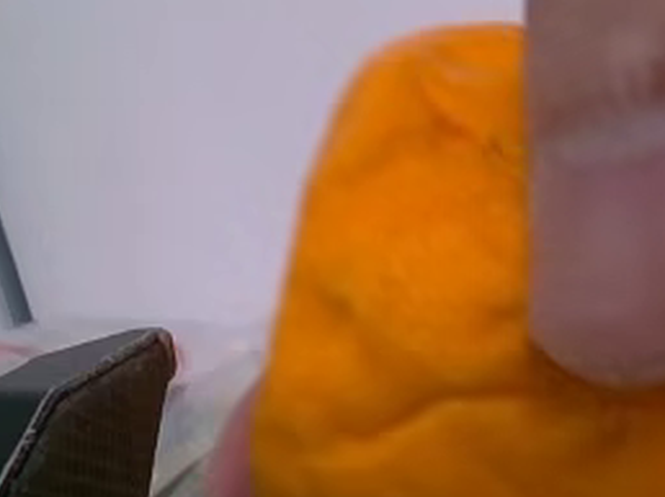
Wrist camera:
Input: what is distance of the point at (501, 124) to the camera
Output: Depth: 2.9 inches.
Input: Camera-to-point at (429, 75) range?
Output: I'd estimate 3.1 inches.
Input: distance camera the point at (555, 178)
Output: Approximately 2.8 inches.
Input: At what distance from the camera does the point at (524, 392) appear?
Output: Approximately 2.9 inches.
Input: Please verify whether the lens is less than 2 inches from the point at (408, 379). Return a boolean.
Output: False
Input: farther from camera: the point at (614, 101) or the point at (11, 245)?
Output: That would be the point at (11, 245).
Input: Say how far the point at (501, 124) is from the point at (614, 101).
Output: About 0.4 inches.
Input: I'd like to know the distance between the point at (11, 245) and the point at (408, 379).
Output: Somewhere around 34.0 inches.
